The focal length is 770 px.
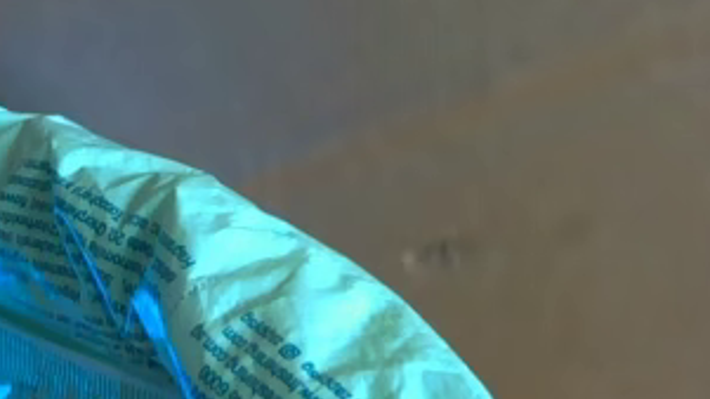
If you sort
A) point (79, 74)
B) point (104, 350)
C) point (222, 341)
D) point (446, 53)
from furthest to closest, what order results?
point (79, 74) → point (446, 53) → point (104, 350) → point (222, 341)

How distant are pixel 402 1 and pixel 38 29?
0.328 ft

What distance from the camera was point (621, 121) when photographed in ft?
0.602

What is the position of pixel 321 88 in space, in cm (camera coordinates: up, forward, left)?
(2.8, 19.4, 0.9)

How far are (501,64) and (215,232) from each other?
114 millimetres

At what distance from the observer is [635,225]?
19.4 cm

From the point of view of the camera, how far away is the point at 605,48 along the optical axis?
0.579ft

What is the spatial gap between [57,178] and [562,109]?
12.7 centimetres

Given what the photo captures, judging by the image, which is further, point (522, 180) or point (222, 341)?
point (522, 180)

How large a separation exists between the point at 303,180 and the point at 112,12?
6.7cm

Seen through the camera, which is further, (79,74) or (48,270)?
(79,74)

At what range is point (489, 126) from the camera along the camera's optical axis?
190 millimetres

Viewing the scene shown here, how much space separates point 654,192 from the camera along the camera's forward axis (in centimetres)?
19.0

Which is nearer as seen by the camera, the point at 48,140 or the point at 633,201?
the point at 48,140

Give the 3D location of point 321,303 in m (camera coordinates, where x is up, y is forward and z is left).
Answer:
(-0.011, 0.081, 0.004)

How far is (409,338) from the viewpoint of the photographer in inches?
3.20

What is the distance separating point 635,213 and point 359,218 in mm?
69

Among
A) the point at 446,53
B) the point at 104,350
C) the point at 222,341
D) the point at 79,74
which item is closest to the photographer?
the point at 222,341

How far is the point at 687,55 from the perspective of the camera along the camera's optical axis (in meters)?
0.174

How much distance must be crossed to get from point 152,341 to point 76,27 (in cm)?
14.1

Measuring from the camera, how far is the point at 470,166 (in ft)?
0.642

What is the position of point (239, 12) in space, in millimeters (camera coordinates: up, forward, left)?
(47, 189, 29)

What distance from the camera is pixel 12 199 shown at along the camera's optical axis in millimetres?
97
